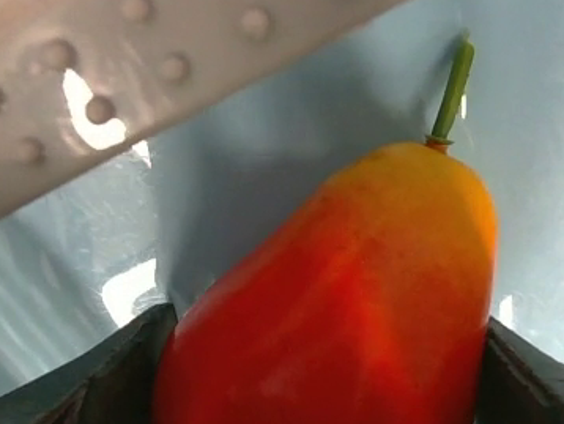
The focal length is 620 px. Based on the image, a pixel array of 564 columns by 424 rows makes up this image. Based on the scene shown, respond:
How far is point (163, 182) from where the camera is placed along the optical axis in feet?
0.450

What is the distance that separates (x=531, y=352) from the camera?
10.9 centimetres

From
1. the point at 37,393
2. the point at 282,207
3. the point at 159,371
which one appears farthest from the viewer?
the point at 282,207

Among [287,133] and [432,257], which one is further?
[287,133]

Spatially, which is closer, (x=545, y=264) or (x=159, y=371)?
(x=159, y=371)

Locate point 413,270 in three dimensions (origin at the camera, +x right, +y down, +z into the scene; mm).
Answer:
(23, 10, 107)

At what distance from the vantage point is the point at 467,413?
11.1cm

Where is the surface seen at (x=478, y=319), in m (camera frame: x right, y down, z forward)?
(0.037, 0.020, 0.114)

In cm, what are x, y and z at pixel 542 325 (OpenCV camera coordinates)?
(6.5, 2.8, 14.8)

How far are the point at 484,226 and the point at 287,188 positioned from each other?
43mm

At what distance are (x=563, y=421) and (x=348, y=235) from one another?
45 mm

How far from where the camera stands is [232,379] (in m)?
0.106

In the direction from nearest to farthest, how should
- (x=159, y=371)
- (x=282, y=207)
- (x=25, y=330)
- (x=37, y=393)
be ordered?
(x=37, y=393) → (x=159, y=371) → (x=282, y=207) → (x=25, y=330)

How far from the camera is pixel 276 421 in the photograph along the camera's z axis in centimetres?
10.3

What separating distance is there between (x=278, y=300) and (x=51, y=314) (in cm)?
7.6

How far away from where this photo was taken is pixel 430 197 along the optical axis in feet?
0.372

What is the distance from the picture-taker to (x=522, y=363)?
10.2 cm

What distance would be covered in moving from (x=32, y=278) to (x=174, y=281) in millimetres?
35

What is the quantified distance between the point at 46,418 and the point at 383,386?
52 mm

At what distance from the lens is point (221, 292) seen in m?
0.117

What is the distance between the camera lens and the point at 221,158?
0.134m

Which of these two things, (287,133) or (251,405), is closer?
(251,405)

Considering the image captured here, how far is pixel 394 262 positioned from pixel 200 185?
1.98 inches
